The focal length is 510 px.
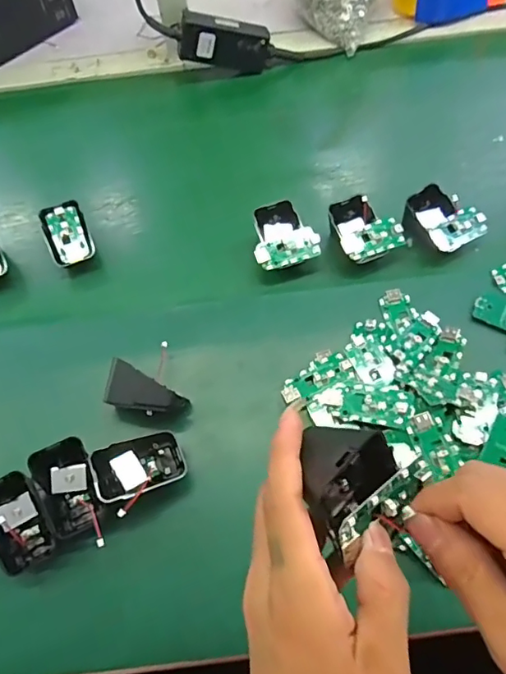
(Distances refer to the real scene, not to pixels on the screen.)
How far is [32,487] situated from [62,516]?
0.107 ft

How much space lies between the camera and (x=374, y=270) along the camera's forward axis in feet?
1.722

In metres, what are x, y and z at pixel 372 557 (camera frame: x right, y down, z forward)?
(0.051, 0.094, 0.217)

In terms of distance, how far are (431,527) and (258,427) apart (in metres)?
0.226

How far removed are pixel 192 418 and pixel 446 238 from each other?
11.94 inches

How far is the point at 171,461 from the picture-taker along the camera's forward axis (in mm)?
417

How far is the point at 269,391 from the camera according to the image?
450 mm

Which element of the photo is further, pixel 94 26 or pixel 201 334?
pixel 94 26

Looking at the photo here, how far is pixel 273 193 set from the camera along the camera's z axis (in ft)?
2.390

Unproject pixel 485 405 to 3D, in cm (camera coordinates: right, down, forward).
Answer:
(19.4, 5.8, 42.4)

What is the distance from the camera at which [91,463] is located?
1.284ft

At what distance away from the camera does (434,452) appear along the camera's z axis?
402mm

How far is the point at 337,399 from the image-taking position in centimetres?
42.5

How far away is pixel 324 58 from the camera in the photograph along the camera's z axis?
707 millimetres

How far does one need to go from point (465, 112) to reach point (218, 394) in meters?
0.467

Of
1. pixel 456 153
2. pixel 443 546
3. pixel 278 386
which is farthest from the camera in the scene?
pixel 456 153

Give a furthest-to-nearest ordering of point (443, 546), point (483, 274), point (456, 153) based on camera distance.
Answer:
point (456, 153)
point (483, 274)
point (443, 546)

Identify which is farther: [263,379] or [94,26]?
[94,26]

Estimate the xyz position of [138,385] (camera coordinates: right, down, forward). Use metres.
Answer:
(-0.096, 0.040, 0.425)

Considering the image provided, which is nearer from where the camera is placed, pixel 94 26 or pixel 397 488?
pixel 397 488

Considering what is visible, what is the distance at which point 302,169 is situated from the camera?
72.3 centimetres

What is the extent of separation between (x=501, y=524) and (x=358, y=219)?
1.234ft

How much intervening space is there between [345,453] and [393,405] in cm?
21.6
